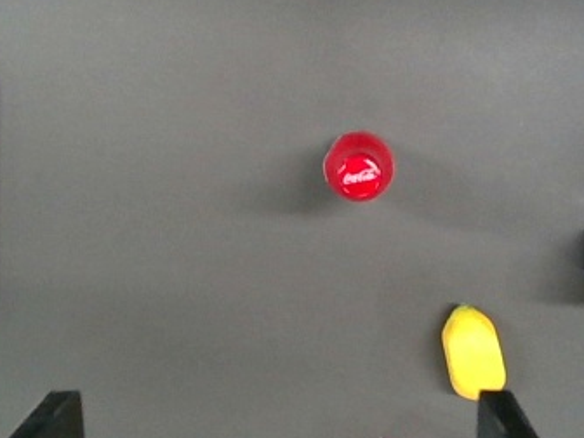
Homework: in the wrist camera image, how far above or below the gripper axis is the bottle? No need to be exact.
up by 2 centimetres
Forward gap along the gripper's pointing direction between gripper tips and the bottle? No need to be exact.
~33 centimetres
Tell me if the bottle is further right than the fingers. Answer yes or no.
yes
